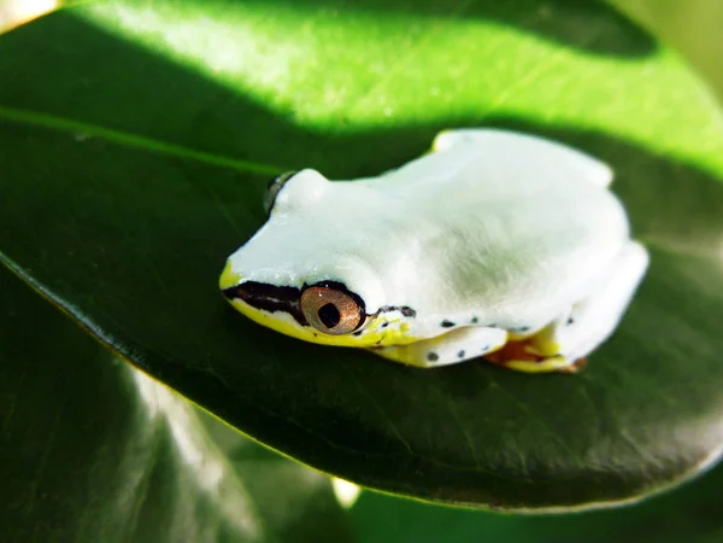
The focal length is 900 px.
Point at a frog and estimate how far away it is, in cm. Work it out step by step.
Location: (447, 255)
Endpoints: (223, 269), (646, 251)
Apparent size = √((646 - 223)² + (269 - 251)²) = 423 px
Real size ≈ 3.0 cm
Depth = focal length · real size / apparent size = 900 · 3.0 / 423 = 6.4 cm
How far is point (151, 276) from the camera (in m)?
0.06
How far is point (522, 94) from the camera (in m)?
0.08
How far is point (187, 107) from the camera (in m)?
0.07
